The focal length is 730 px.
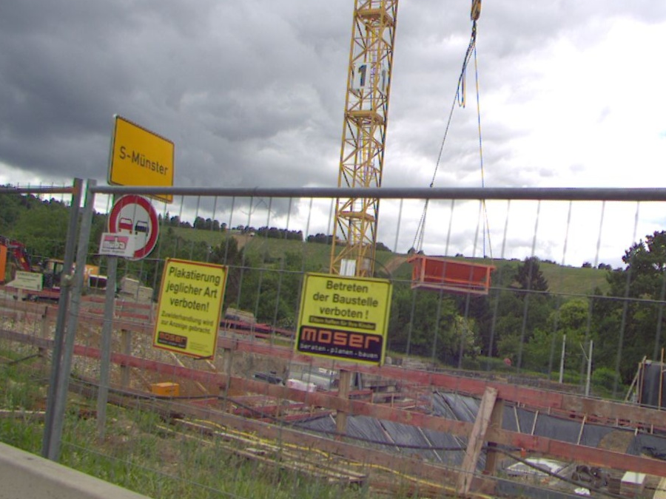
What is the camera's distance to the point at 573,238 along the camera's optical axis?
7.22 ft

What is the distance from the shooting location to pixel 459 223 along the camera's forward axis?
8.11ft

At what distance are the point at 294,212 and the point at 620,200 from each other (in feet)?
4.25

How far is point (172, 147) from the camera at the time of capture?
7652mm

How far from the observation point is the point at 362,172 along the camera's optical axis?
39246 mm

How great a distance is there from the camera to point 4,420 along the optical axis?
20.8 feet

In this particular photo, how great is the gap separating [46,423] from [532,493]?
30.5m

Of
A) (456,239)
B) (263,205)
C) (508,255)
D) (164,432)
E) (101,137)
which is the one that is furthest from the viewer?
(164,432)

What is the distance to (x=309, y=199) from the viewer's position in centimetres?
287

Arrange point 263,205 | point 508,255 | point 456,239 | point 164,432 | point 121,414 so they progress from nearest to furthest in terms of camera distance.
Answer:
point 508,255 → point 456,239 → point 263,205 → point 164,432 → point 121,414

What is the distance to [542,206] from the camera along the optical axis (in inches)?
92.1

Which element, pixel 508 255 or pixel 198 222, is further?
pixel 198 222

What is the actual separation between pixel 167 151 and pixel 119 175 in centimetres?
74

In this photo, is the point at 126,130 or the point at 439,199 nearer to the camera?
the point at 439,199

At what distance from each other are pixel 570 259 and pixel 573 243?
70 millimetres

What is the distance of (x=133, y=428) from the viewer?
809 centimetres

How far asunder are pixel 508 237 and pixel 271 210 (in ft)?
3.55

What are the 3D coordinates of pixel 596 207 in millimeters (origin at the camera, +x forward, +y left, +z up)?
(2230, -825, 132)

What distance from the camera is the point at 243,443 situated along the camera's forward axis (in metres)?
8.62

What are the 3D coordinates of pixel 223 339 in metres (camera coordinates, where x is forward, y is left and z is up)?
(3.12, 0.45, -0.37)

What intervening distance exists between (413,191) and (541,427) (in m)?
51.8

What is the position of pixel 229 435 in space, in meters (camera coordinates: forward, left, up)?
(9.08, 1.27, -2.21)

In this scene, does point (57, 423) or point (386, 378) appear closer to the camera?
point (386, 378)
